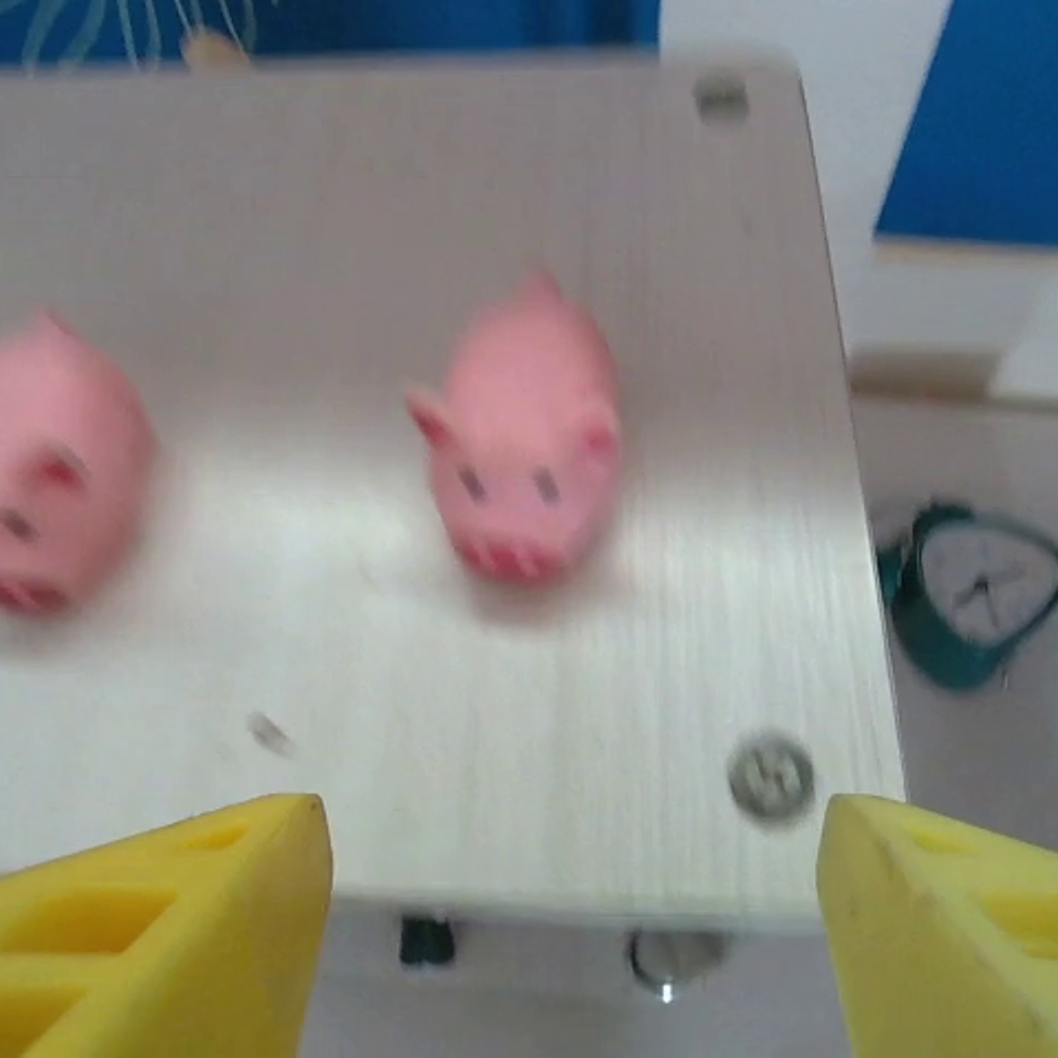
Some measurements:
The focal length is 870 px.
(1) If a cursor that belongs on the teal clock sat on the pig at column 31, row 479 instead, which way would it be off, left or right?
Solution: left
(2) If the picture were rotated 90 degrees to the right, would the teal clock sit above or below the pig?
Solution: below
